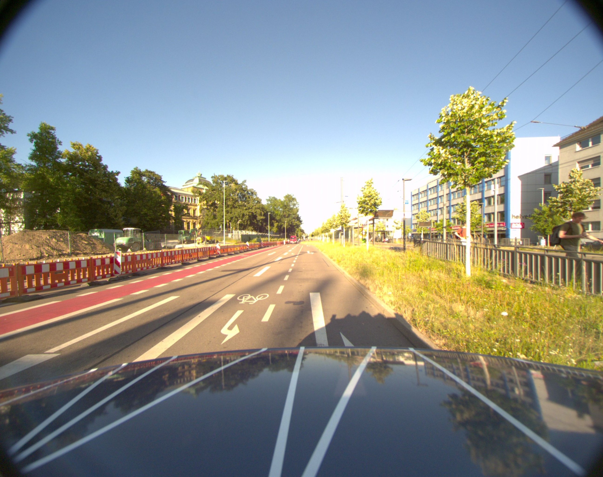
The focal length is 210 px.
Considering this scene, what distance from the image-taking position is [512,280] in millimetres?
5923

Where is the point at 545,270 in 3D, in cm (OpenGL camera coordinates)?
(589, -72, -513)

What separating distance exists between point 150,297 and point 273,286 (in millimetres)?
3854

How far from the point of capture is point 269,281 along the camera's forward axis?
8279mm

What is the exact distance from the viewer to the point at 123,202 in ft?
130

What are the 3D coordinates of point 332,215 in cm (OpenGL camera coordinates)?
(507, 420, -3560)

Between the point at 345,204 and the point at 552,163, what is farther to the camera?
the point at 552,163

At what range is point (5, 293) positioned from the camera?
7.32 m

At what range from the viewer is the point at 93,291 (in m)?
7.85

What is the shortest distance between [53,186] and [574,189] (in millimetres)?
57590

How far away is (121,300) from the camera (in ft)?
20.9

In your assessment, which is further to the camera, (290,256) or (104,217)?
(104,217)

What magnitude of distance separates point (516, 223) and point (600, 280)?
47748mm

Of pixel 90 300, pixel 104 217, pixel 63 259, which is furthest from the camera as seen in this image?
pixel 104 217

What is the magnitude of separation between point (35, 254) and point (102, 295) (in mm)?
13260

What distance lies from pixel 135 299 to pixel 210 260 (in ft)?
38.5

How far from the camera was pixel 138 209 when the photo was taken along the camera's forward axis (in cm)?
4089

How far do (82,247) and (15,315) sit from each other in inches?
654

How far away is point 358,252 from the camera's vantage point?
1623 centimetres

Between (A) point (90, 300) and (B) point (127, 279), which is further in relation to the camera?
(B) point (127, 279)

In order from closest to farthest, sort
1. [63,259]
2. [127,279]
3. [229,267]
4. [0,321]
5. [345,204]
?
1. [0,321]
2. [127,279]
3. [229,267]
4. [63,259]
5. [345,204]

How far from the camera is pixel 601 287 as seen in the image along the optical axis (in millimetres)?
4130

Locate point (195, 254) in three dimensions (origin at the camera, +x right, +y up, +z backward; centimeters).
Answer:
(-850, -107, -1675)
